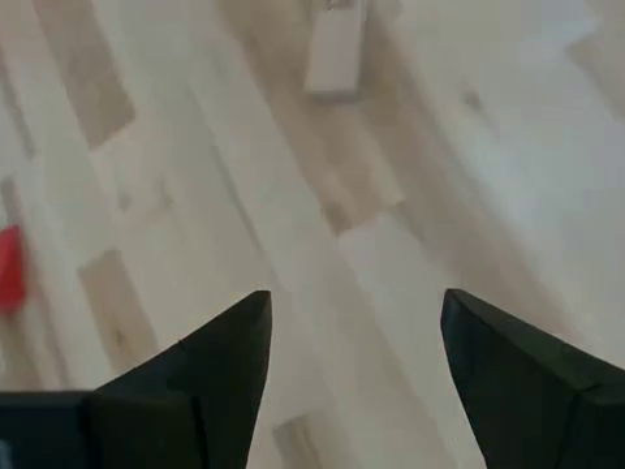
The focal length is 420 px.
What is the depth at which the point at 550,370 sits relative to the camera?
0.064 m

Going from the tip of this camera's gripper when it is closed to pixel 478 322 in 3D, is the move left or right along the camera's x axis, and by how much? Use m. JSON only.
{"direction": "right", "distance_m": 0.022}

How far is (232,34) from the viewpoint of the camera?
287 mm

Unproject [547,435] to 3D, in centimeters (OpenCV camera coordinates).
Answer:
(3.6, 3.1, 6.5)

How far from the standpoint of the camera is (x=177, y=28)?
0.994 ft

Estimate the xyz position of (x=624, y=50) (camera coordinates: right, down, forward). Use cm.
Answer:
(15.8, -9.3, 21.2)

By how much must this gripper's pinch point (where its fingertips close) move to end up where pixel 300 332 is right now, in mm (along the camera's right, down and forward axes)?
(-19, 38, 140)

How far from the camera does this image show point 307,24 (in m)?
0.270

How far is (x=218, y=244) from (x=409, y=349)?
0.133m

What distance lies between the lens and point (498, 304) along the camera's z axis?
0.713 feet

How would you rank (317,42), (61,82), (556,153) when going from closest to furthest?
1. (556,153)
2. (317,42)
3. (61,82)

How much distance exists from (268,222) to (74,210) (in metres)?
0.157

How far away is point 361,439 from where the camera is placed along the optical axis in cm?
23.1

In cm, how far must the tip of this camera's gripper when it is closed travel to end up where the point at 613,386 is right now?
5.9

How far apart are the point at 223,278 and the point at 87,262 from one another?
0.364ft

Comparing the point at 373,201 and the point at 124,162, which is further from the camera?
the point at 124,162

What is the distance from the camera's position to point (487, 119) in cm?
22.9

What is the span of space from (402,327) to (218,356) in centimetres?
17.6

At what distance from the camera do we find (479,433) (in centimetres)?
8.6

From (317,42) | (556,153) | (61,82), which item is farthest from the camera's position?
(61,82)

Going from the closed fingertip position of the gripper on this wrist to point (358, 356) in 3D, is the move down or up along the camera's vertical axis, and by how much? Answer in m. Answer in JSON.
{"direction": "down", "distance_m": 0.049}

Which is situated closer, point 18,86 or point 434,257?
point 434,257

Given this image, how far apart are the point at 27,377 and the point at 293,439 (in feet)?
0.687

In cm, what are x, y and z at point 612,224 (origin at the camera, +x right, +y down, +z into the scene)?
(14.7, -0.5, 20.5)

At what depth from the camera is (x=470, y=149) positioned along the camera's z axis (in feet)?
0.755

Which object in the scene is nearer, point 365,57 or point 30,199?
point 365,57

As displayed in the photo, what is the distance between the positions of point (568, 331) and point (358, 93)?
17.1cm
